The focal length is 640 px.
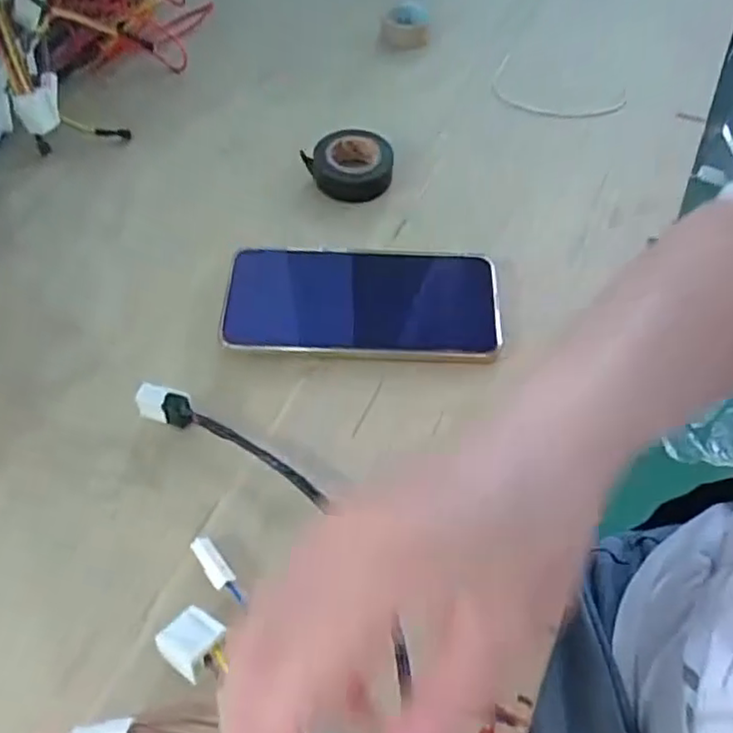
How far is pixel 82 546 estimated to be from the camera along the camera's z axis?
31.9 centimetres

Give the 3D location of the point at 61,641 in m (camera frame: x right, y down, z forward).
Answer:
(-0.141, 0.127, 0.295)

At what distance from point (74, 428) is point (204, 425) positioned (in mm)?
74

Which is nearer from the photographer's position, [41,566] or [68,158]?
[41,566]

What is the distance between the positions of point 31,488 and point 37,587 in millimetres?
52

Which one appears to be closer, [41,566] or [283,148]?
[41,566]

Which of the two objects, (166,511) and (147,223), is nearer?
(166,511)

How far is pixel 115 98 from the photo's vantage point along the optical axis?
1.671 feet

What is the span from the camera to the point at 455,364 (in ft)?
1.203

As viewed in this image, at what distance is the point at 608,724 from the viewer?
370 millimetres

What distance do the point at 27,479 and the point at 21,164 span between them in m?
0.261

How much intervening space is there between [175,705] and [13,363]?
0.215m

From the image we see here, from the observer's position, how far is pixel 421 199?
445 mm

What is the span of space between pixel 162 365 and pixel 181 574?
0.126 metres

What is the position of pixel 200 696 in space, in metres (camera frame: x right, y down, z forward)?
(-0.072, 0.142, 0.276)

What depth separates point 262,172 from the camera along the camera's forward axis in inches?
18.38

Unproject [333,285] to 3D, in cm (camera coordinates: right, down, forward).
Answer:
(-2.1, -5.1, 40.1)

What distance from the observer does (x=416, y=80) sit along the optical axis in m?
0.537

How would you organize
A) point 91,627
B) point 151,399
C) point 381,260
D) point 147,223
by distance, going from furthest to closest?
point 147,223 → point 381,260 → point 151,399 → point 91,627

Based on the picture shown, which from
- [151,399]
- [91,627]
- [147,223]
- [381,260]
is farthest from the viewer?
[147,223]

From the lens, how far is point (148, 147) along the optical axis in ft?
1.573

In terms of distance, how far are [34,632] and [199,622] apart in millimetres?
82

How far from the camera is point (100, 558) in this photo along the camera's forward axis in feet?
1.036
